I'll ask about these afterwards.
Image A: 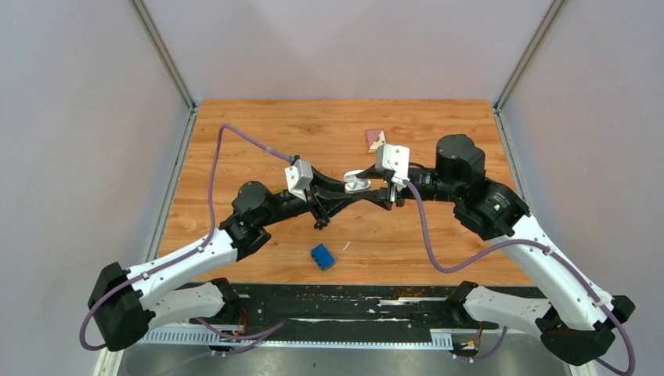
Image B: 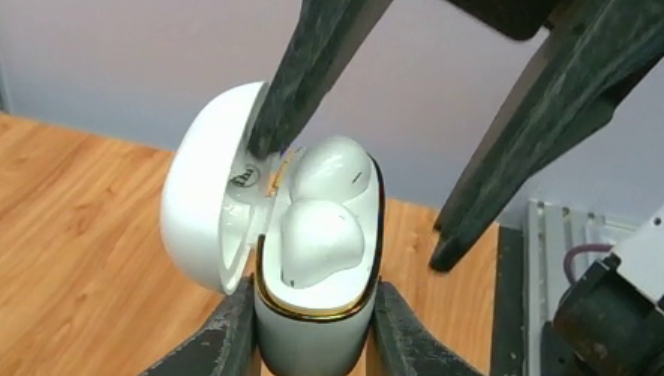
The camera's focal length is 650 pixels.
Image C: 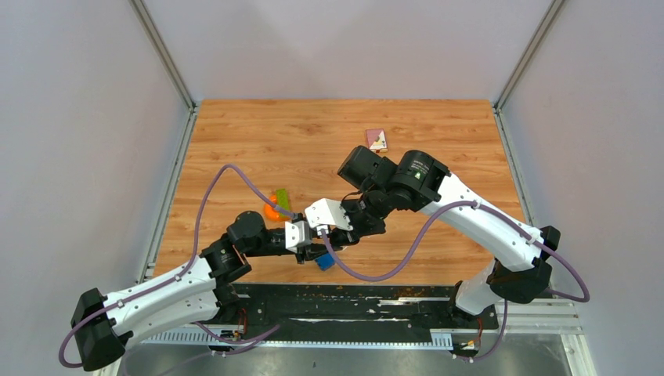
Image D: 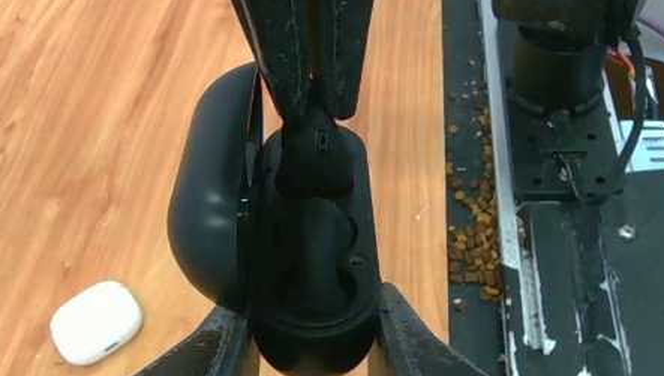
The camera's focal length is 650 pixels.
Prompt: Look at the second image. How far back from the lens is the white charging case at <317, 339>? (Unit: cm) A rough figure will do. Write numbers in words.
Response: eleven centimetres

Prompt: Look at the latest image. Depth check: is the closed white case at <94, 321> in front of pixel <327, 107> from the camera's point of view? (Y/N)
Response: N

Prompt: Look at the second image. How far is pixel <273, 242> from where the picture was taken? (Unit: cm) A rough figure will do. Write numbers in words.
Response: eleven centimetres

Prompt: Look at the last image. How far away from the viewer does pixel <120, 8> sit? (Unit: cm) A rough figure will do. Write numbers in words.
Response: sixty-six centimetres

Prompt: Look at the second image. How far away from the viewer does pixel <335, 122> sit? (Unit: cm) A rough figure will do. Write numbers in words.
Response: eighty centimetres

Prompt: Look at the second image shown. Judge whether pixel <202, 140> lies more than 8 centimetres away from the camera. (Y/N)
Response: Y

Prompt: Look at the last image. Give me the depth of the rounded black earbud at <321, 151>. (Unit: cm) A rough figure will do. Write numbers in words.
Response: thirteen centimetres

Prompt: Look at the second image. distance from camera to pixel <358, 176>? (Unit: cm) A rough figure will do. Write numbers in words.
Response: thirteen centimetres

